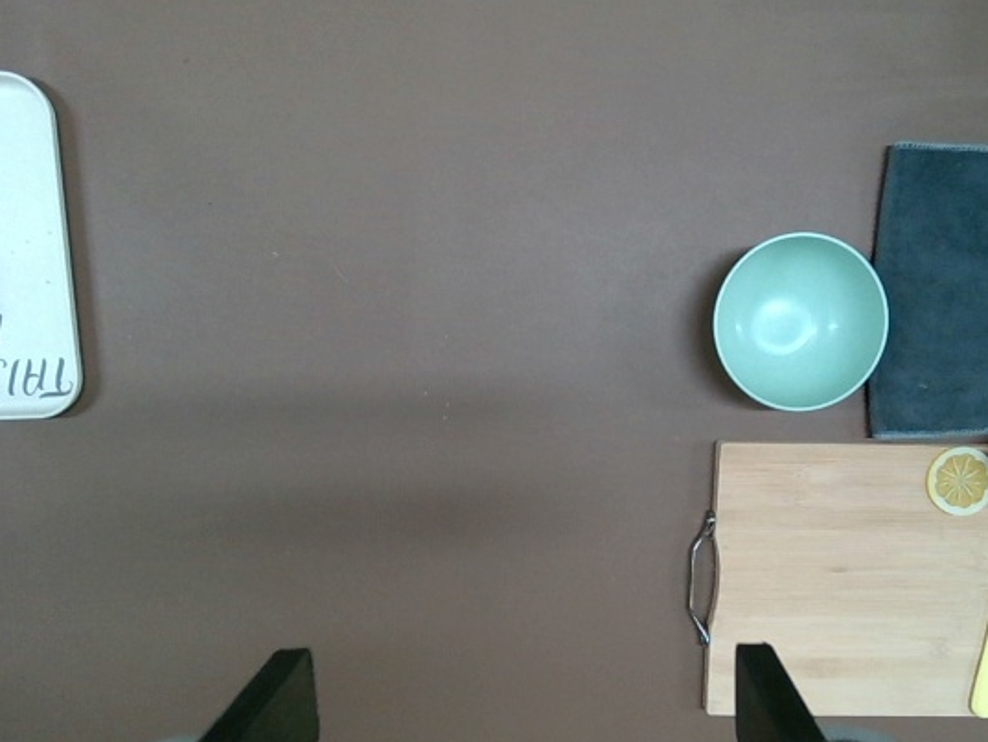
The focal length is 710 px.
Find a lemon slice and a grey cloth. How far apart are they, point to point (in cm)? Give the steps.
Lemon slice: at (961, 477), depth ≈ 58.8 cm
Grey cloth: at (948, 251), depth ≈ 57.9 cm
Difference in the image plane ≈ 18.7 cm
Depth difference = 58.8 - 57.9 = 0.9 cm
Total distance = √(difference in the image plane² + depth difference²) = √(18.7² + 0.9²) = 18.7 cm
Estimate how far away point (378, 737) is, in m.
0.609
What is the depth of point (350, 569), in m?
0.593
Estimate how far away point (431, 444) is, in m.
0.584
